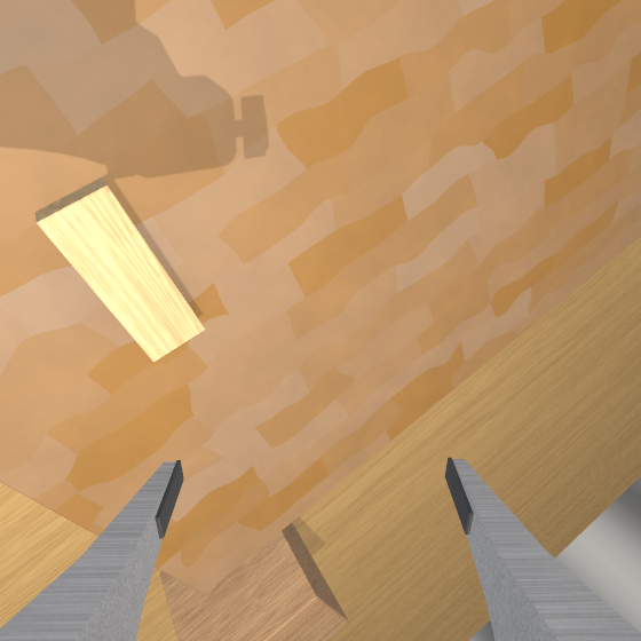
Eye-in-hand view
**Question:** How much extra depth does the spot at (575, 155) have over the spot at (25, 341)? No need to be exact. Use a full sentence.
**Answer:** Along the optical axis, the spot at (575, 155) is offset behind the spot at (25, 341) by 9 in.

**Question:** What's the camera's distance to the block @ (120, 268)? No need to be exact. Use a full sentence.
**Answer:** Seen from the camera, the block @ (120, 268) lies at a depth of 13 in.

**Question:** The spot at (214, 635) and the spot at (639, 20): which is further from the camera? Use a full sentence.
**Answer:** Ranking the spot at (214, 635) and the spot at (639, 20) by depth, the farther comes out as the spot at (214, 635).

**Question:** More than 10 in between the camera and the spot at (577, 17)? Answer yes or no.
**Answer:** yes

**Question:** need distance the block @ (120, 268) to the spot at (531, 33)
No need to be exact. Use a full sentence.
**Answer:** The distance of the block @ (120, 268) from the spot at (531, 33) is about 17 in.

